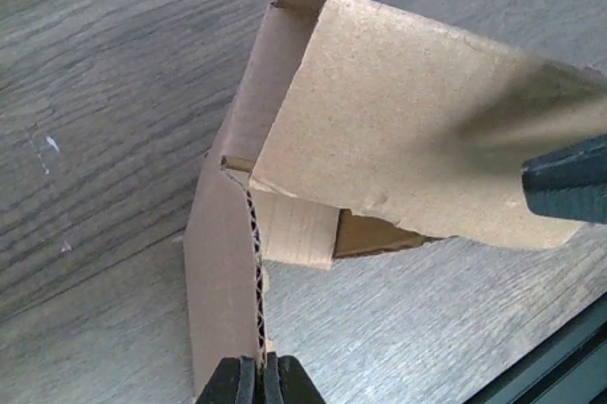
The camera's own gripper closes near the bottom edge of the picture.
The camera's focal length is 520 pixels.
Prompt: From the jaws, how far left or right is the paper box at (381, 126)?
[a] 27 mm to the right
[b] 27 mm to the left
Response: a

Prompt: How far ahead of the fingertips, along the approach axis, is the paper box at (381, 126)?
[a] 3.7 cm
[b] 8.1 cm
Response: a

